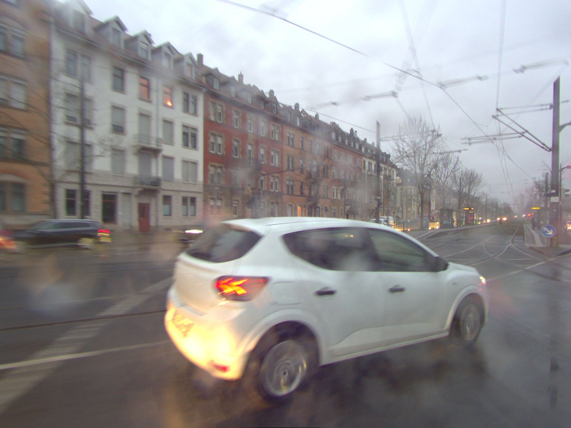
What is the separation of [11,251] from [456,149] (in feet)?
79.8

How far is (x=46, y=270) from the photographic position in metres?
9.32

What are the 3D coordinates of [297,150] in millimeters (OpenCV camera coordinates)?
(1764, -9515, 54983)

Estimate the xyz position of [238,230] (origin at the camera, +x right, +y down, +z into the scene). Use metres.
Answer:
(-0.39, 0.13, 2.86)

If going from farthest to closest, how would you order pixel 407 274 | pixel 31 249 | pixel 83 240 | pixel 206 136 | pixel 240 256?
1. pixel 206 136
2. pixel 83 240
3. pixel 31 249
4. pixel 407 274
5. pixel 240 256

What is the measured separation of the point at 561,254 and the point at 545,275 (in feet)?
4.19

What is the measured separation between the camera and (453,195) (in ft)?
185

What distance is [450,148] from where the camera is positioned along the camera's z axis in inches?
925

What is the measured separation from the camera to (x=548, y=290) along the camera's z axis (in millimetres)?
17060

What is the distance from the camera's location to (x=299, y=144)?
55.9m

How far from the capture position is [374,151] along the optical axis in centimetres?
2599

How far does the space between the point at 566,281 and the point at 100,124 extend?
108 feet

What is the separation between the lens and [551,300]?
55.6 feet

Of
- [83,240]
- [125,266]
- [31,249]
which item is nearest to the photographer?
[125,266]

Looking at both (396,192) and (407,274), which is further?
(396,192)

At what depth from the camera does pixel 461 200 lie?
217 ft

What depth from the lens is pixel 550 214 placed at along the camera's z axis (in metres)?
17.3

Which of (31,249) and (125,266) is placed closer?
(125,266)

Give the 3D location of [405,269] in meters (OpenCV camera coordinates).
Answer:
(1.28, 0.57, 3.76)

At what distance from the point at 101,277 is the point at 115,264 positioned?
215 cm

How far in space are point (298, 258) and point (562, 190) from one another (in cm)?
1908

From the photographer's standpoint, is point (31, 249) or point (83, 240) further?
point (83, 240)

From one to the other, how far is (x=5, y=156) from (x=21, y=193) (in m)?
2.61
